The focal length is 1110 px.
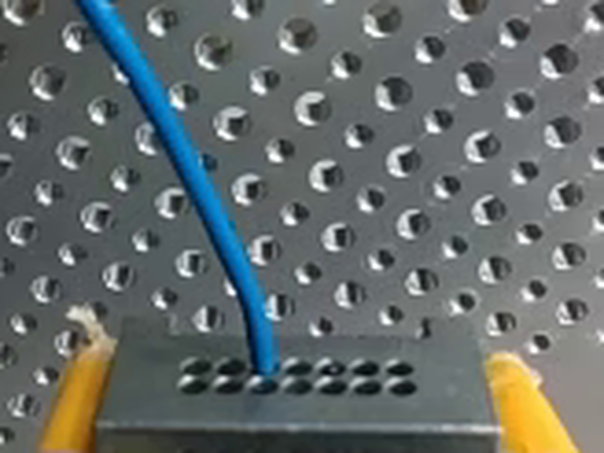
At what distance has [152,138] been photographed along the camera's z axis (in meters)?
0.279

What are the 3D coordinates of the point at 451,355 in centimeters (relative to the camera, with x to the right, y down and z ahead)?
(1.7, 1.4, 12.3)

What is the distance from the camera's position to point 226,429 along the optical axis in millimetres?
110

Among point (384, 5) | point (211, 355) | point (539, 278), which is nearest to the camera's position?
point (211, 355)

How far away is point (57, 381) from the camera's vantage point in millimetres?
320

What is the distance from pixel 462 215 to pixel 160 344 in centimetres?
17.9

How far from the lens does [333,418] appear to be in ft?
0.366

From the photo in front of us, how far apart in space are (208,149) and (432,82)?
5.8 cm

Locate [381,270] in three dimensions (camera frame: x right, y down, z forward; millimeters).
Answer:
(22, 12, 302)

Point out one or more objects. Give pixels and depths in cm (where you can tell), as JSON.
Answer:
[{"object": "blue cable", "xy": [127, 53]}, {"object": "connector", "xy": [300, 395], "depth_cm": 11.5}]

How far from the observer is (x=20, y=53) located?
259mm

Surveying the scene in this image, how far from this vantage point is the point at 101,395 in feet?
0.382

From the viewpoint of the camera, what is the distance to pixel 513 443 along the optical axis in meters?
0.118

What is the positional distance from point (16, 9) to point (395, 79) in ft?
0.301

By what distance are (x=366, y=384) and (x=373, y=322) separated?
0.639 ft

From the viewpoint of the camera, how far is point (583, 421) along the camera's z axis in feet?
1.117

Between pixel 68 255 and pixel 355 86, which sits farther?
pixel 68 255

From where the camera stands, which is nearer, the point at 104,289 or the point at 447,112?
the point at 447,112
